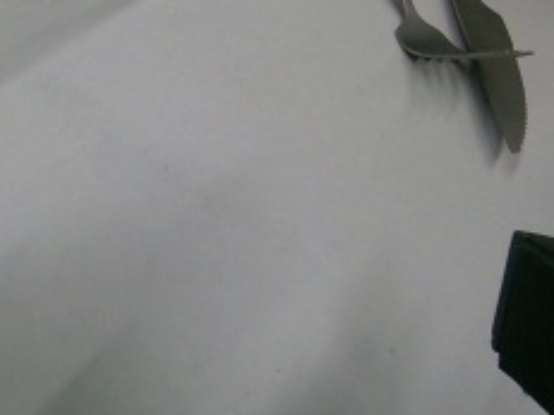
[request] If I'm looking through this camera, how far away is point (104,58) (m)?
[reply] 0.183 meters
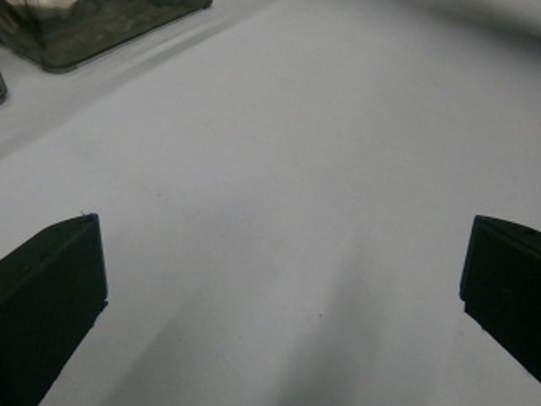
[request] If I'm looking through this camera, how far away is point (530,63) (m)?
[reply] 0.322 meters
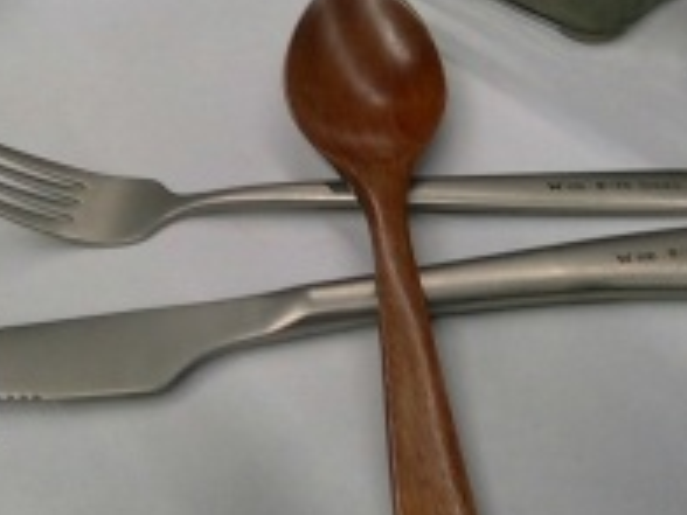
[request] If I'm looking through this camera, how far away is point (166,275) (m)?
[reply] 0.181 meters
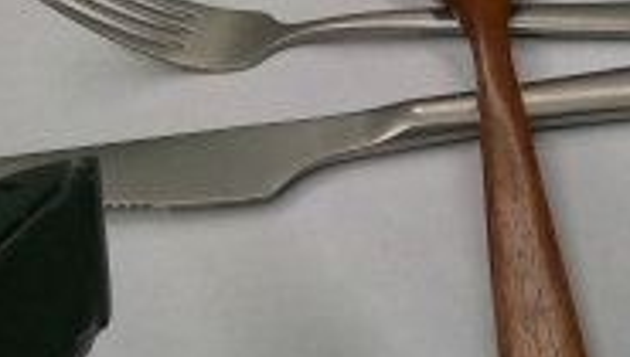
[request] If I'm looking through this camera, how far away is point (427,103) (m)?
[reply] 0.165 meters
